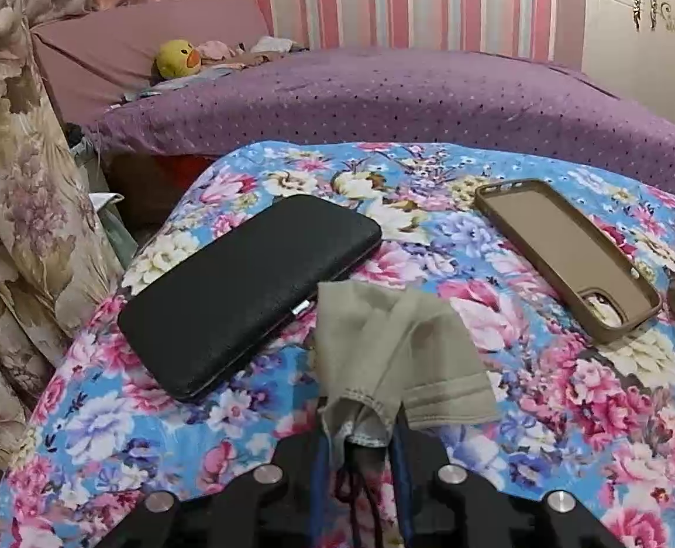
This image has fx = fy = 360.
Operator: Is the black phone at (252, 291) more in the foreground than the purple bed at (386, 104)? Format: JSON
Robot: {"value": true}
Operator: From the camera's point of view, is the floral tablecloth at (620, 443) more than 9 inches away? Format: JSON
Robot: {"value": false}
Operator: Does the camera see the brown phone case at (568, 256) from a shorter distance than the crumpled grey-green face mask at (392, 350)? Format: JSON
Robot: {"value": false}
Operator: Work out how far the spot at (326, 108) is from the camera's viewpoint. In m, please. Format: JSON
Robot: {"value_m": 0.822}
